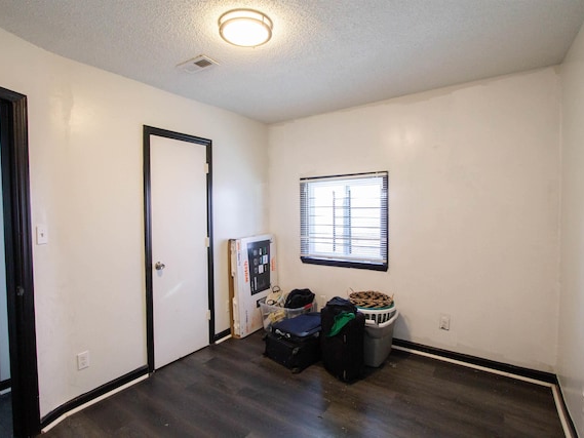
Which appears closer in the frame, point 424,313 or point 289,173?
point 424,313

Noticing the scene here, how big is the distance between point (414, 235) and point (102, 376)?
2.86m

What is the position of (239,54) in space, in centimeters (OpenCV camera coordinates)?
(-36, -112, 203)

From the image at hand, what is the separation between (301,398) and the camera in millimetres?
2197

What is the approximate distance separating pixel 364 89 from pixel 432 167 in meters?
0.94

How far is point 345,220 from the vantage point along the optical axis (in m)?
3.29

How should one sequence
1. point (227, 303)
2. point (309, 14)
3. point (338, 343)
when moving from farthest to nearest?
1. point (227, 303)
2. point (338, 343)
3. point (309, 14)

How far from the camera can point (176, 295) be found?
2.72 m

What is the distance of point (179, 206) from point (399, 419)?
2.39 m

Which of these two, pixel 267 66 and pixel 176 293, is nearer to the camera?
pixel 267 66

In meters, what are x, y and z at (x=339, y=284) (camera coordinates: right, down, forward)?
(0.52, 0.73, 3.31)

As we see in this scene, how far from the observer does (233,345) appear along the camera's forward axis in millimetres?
3061

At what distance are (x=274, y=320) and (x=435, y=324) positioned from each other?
157 cm

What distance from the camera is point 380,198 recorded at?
3.05 m

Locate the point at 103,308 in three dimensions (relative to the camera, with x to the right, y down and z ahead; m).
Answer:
(-1.42, 0.67, 2.20)

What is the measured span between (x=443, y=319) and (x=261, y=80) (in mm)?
2645

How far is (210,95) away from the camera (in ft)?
9.13

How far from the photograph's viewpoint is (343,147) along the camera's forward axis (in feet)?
10.6

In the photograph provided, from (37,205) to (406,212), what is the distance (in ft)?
9.55

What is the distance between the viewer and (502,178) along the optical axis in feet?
8.11

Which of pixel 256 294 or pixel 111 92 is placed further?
pixel 256 294

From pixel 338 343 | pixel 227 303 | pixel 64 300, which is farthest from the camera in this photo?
pixel 227 303

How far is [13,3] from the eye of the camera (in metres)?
1.46
